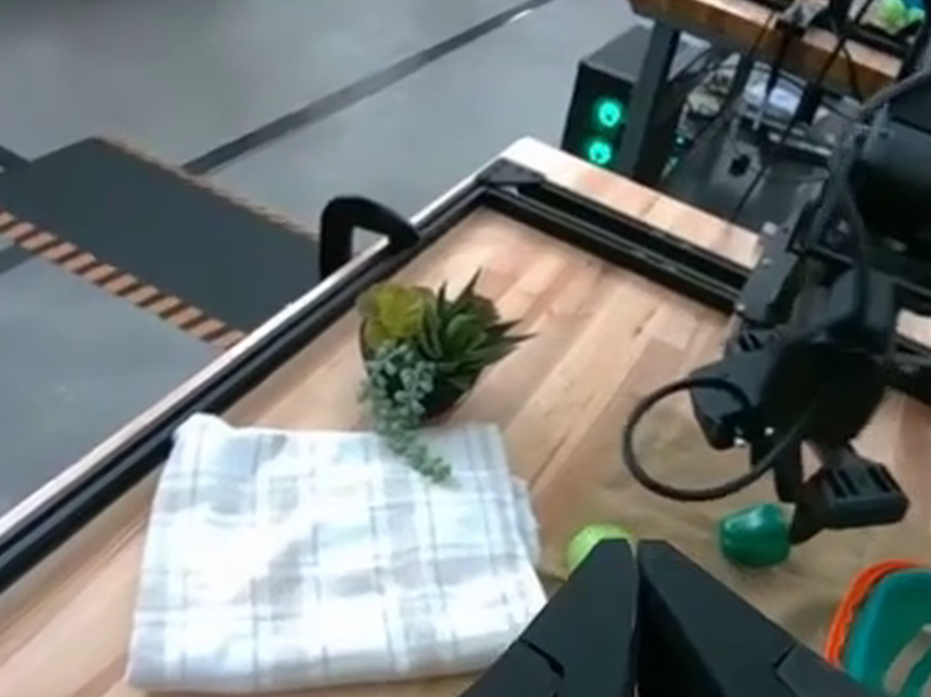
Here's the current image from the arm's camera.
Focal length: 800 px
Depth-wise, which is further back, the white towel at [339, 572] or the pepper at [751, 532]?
The pepper.
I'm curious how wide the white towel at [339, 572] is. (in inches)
9.6 inches.
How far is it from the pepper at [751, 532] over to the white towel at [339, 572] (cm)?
29.6 centimetres.
